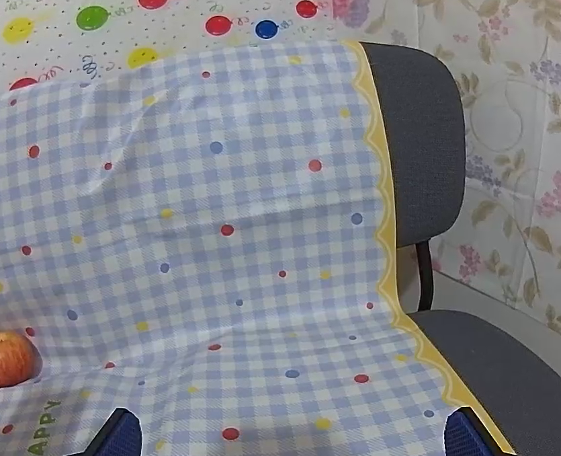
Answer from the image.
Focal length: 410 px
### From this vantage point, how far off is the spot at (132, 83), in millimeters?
459

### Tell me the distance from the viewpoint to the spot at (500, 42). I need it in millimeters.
502

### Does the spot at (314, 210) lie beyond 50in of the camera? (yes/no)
No.

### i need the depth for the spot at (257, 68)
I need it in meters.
0.487

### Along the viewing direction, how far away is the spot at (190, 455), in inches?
11.8

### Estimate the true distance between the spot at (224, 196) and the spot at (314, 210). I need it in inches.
4.3

